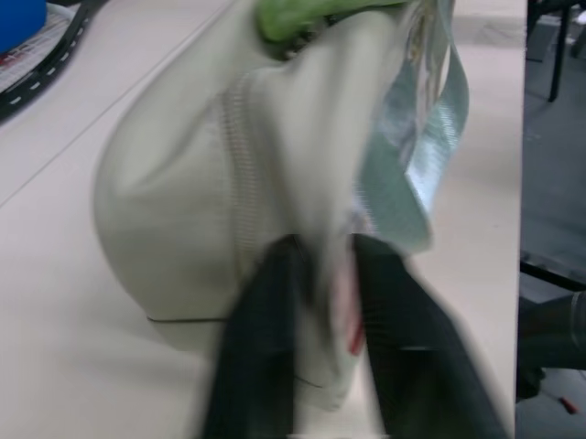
### How much distance separates the camera from the point at (489, 248)?
239 mm

### Check whether the distance from the camera to the point at (427, 294) exceeds 200 mm. Write 1 for yes and 0 for no.
0

### whats closer to the camera the point at (515, 186) or the point at (54, 68)
The point at (515, 186)

### Along the viewing direction, how far away is the point at (217, 91)?
120 mm

### What is the distance between the camera and the point at (48, 94)?
388 mm

### distance from the point at (515, 186) to the point at (319, 271)?
245 mm

### Is the point at (319, 271) in excess of 48 mm from the lens? Write 1 for yes and 0 for no.
1

